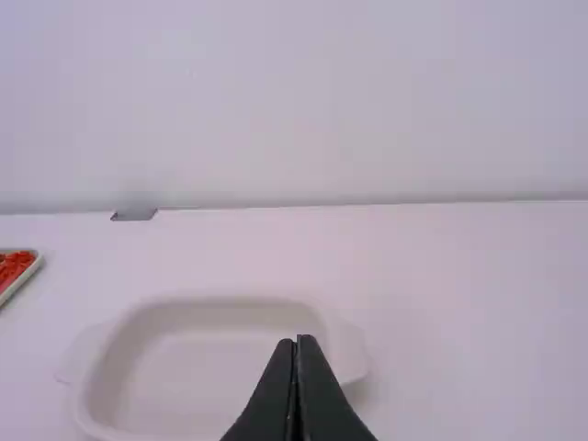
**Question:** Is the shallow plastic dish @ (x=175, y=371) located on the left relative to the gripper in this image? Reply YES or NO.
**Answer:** YES

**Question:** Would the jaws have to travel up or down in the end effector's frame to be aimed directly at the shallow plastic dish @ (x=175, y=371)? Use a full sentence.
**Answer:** For pointing at the shallow plastic dish @ (x=175, y=371), the required vertical shift in the end effector's frame is down.

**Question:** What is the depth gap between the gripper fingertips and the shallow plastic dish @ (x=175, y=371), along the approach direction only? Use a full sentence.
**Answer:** The approach depth from the fingertips to the shallow plastic dish @ (x=175, y=371) is about 157 mm.

